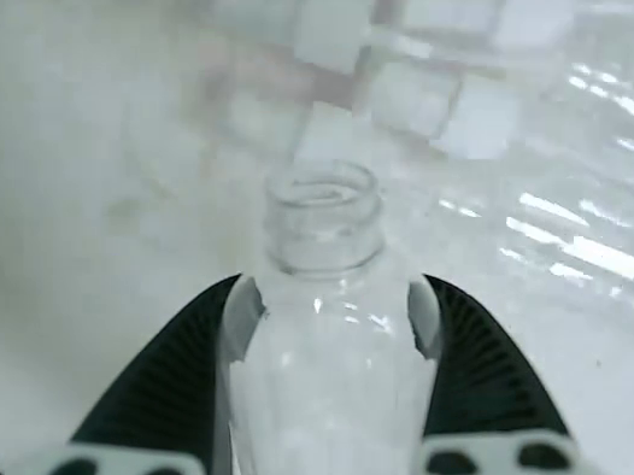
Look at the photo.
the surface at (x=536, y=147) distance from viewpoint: 159 mm
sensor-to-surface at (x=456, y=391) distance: 91 mm
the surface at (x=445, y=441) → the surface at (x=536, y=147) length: 109 mm
